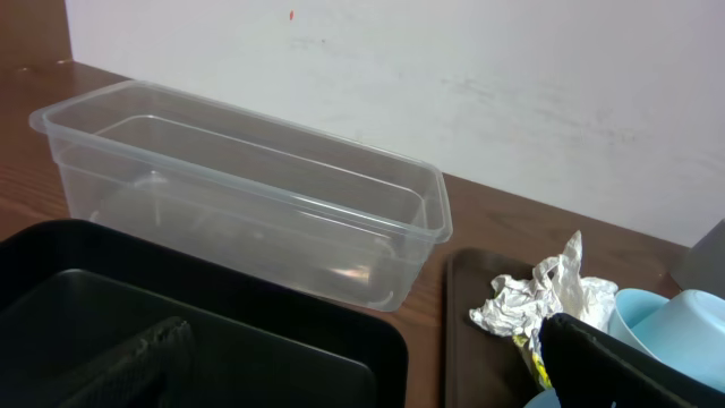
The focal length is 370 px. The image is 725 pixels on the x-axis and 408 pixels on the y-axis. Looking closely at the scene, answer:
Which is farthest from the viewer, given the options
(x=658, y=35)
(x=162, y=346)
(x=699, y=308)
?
(x=658, y=35)

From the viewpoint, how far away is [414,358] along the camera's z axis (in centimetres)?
29.2

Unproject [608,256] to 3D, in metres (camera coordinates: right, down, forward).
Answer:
(0.351, 0.075, 0.526)

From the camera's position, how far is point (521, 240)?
19.50 inches

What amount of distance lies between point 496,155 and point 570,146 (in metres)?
0.111

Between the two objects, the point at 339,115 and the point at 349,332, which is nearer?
the point at 349,332

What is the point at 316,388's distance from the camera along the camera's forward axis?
24.9 cm

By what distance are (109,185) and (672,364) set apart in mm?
477

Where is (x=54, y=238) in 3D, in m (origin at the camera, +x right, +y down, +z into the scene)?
(-0.220, 0.024, 0.258)

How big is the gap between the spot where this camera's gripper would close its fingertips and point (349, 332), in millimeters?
183

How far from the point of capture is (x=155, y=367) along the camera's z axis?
8.2 cm

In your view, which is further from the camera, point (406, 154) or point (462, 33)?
point (406, 154)

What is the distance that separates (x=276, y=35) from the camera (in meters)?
0.544

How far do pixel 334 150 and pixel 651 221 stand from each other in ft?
1.890

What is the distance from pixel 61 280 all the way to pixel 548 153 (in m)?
0.617

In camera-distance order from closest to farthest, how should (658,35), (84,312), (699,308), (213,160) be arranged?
(84,312) < (699,308) < (213,160) < (658,35)

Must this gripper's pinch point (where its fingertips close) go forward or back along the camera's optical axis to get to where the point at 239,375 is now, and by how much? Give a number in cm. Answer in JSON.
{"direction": "forward", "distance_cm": 14.7}

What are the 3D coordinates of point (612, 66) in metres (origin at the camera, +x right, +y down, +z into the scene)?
(0.347, -0.194, 0.511)

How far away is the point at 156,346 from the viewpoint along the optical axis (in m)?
0.083

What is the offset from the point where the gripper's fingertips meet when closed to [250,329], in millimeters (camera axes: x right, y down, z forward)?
(-84, 59, 178)

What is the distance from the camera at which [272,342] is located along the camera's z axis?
0.883 feet

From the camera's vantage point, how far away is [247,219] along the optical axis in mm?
287

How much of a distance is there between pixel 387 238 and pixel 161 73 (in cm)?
52.8

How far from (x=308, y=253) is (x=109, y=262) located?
0.484ft

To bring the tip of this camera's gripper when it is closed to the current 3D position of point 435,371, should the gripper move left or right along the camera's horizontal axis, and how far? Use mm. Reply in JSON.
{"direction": "right", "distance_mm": 56}

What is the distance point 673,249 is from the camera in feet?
1.986

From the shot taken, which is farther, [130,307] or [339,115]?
[339,115]
